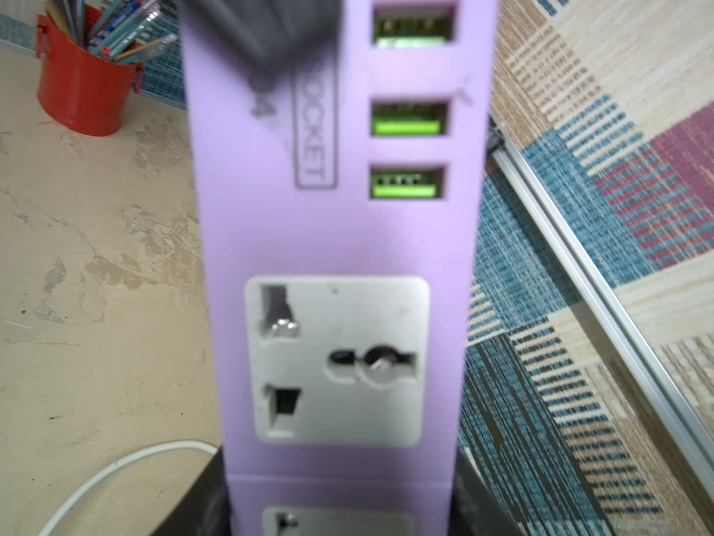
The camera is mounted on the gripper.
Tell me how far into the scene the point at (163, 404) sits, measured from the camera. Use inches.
Maybe 12.8 inches.
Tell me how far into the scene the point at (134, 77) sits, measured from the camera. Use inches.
Maybe 15.4 inches.
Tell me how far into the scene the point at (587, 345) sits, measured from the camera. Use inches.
Maybe 17.1 inches.
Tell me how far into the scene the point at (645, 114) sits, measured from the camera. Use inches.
Maybe 15.1 inches.
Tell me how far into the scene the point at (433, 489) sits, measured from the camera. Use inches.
Maybe 2.6 inches.
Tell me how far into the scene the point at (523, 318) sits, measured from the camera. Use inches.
Maybe 18.9 inches.
